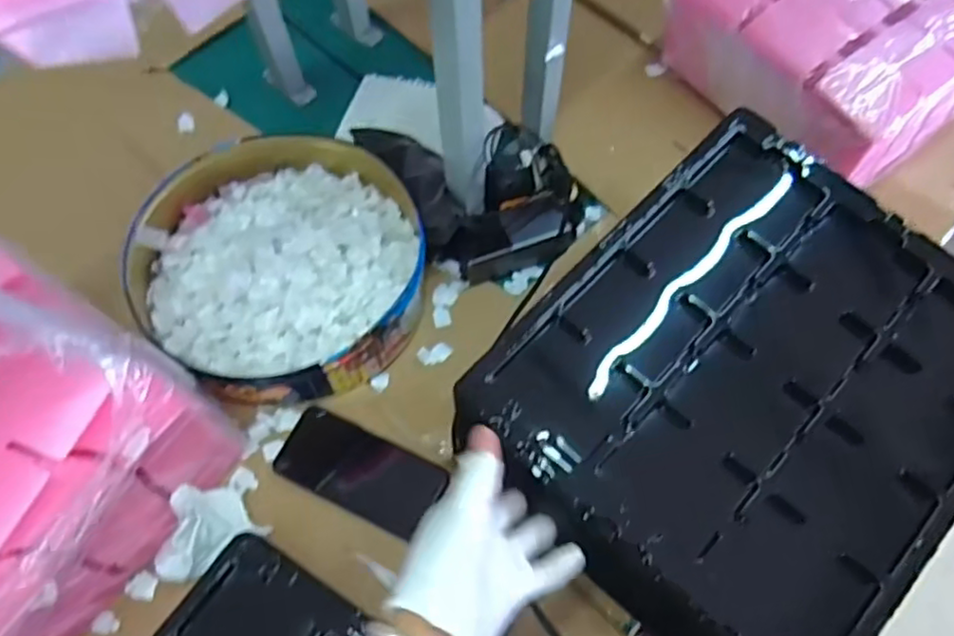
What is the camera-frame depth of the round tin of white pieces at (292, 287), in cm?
72.3
